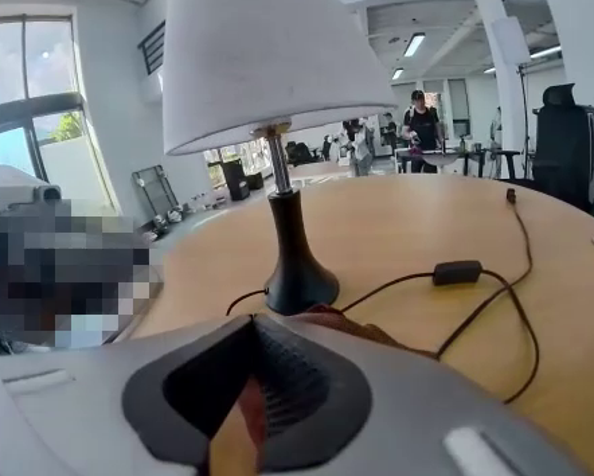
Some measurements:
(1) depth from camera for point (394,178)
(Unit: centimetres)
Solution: approximately 67.2 centimetres
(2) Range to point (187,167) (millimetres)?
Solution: approximately 3687 millimetres
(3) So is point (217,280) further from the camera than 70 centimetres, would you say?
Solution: no
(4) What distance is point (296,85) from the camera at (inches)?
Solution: approximately 3.3 inches
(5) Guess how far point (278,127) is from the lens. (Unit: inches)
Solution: approximately 6.9 inches
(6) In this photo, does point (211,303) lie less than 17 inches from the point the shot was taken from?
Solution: yes
